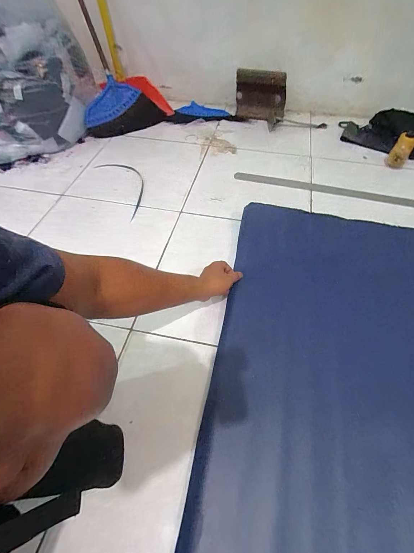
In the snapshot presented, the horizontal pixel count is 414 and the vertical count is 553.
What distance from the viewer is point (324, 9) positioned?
0.988 meters

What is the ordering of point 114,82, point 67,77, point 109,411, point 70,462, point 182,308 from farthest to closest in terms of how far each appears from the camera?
1. point 114,82
2. point 67,77
3. point 182,308
4. point 109,411
5. point 70,462

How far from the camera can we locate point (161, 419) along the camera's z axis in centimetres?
48.3

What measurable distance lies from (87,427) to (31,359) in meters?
0.355

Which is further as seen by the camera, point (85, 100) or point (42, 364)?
point (85, 100)

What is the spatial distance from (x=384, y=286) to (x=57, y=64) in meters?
1.232

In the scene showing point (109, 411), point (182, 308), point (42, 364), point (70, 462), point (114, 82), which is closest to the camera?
point (42, 364)

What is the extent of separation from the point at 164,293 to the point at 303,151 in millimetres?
871

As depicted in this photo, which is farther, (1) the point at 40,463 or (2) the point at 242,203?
(2) the point at 242,203

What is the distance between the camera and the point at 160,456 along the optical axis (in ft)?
1.472

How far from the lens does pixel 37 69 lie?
2.816 ft

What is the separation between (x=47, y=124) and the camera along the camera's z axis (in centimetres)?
95.4

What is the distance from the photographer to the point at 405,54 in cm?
99.8

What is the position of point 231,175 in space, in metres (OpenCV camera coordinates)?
(0.089, -0.363, 0.924)

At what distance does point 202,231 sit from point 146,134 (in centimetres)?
63.3

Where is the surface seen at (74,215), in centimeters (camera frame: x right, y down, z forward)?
(-41.6, -19.0, 84.4)

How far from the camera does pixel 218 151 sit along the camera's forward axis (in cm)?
104.6

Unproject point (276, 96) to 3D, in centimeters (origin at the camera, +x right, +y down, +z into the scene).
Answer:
(32.2, -81.9, 116.4)

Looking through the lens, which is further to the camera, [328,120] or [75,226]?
[328,120]

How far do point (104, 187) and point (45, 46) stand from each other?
0.439 metres

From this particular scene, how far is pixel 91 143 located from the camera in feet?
3.516

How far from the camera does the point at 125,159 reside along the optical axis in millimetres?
1011

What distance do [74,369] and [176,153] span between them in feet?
3.217
